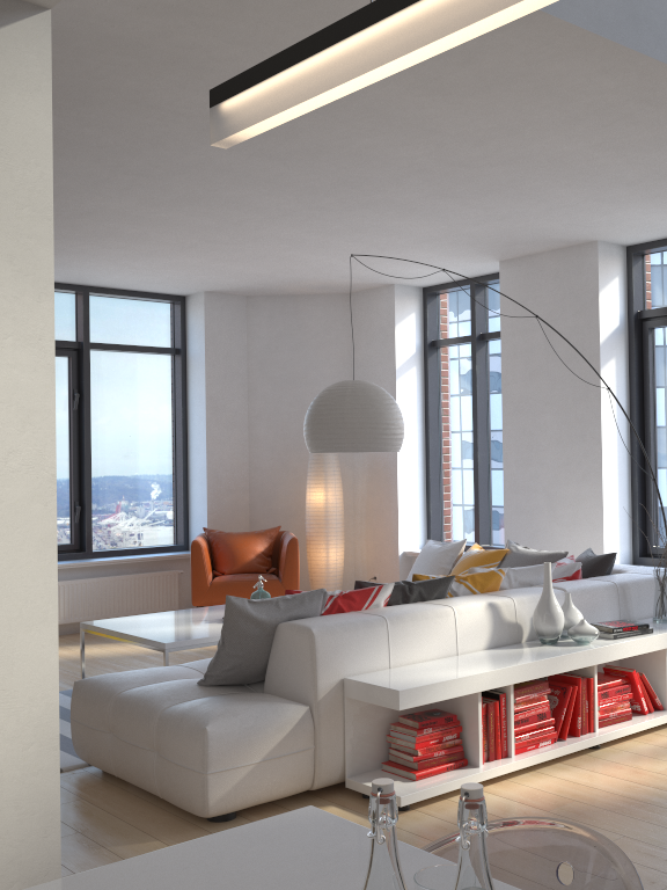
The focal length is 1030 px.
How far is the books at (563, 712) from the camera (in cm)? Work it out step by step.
Edge pixels: (559, 675), (566, 739)
True size ≈ 30.8 cm
Size in the image = √((566 − 559)² + (739 − 675)²) = 64 px
Depth = focal length × true size ÷ size in the image = 1030 × 30.8 ÷ 64 = 495.7 cm
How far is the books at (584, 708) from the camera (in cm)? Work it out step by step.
Edge pixels: (581, 676), (583, 734)
True size ≈ 28.6 cm
Size in the image = √((583 − 581)² + (734 − 676)²) = 58 px
Depth = focal length × true size ÷ size in the image = 1030 × 28.6 ÷ 58 = 507.9 cm
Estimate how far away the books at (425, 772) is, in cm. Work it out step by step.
Edge pixels: (381, 769), (466, 766)
True size ≈ 36.4 cm
Size in the image = √((466 − 381)² + (769 − 766)²) = 85 px
Depth = focal length × true size ÷ size in the image = 1030 × 36.4 ÷ 85 = 441.1 cm
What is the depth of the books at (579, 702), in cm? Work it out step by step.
Edge pixels: (575, 675), (581, 735)
True size ≈ 29.3 cm
Size in the image = √((581 − 575)² + (735 − 675)²) = 60 px
Depth = focal length × true size ÷ size in the image = 1030 × 29.3 ÷ 60 = 503.0 cm
